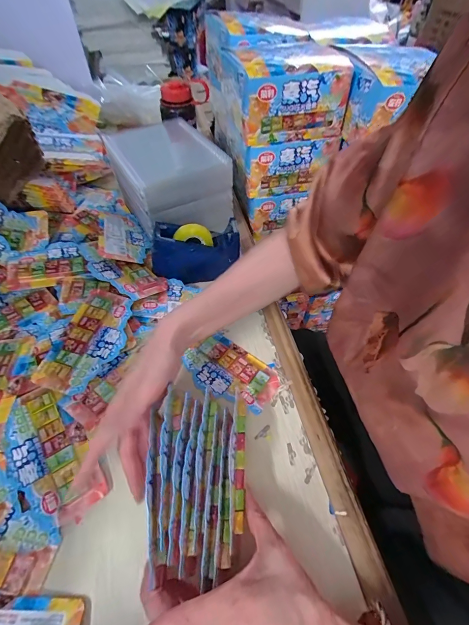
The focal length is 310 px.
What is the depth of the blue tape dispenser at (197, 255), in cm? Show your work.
Edge pixels: (151, 251), (239, 251)
Physical size ≈ 13.6 cm
Apparent size = 239 - 151 = 88 px
Distance from the camera = focal length · physical size / apparent size = 310 · 13.6 / 88 = 47.9 cm
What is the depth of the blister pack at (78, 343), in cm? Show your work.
Edge pixels: (122, 296), (57, 392)
Physical size ≈ 14.9 cm
Apparent size = √((122 - 57)² + (392 - 296)²) = 116 px
Distance from the camera = focal length · physical size / apparent size = 310 · 14.9 / 116 = 39.8 cm
